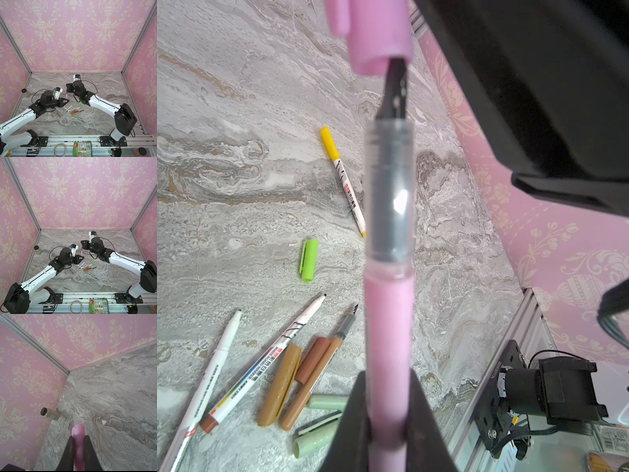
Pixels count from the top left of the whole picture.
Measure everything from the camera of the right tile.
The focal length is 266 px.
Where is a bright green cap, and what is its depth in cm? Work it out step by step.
Location: (309, 260)
Endpoints: (305, 281), (311, 238)
Span in pixels = √((311 − 305)² + (281 − 238)²) = 43 px
Physical span ≈ 4.2 cm
Depth = focal length × physical span ÷ span in pixels = 266 × 4.2 ÷ 43 = 26.0 cm
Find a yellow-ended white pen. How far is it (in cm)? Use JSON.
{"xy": [343, 180], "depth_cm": 33.9}
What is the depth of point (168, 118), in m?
0.23
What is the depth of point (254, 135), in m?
0.28
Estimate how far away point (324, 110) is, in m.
0.37
